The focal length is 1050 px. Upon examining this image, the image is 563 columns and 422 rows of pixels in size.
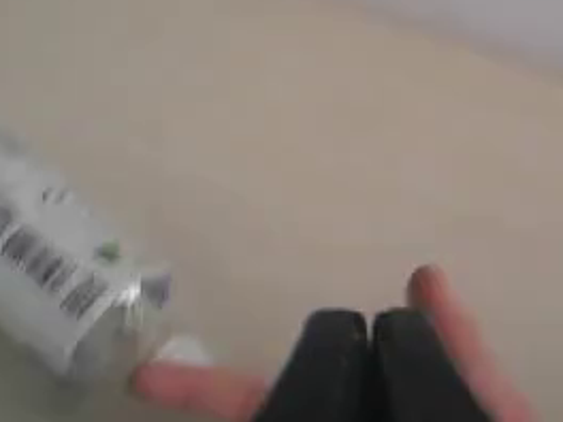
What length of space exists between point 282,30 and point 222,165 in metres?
0.12

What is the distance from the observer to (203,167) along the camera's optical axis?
554 millimetres

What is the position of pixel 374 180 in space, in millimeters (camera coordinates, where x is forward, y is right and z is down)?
(562, 50, -16)

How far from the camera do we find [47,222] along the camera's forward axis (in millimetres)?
445

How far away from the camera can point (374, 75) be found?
61.5 cm

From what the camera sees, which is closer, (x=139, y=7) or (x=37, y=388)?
(x=37, y=388)

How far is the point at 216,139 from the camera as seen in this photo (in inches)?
22.31

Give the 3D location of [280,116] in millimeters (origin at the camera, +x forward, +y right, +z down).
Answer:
(584, -1, -53)

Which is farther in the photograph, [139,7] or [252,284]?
[139,7]

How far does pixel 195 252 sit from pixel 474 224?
0.15 meters

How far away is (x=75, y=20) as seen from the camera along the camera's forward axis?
611 millimetres

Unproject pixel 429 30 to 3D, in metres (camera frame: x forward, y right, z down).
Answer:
(0.641, 0.092, -0.112)

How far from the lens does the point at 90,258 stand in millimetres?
438

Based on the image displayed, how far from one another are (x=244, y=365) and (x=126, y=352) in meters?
0.06

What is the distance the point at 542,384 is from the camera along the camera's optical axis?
49.6 centimetres

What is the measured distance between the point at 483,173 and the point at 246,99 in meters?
0.14

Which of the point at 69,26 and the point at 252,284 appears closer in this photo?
the point at 252,284

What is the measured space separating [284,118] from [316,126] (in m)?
0.02

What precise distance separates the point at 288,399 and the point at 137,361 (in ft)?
1.20

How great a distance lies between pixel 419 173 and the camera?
0.57 metres

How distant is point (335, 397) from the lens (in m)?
0.10
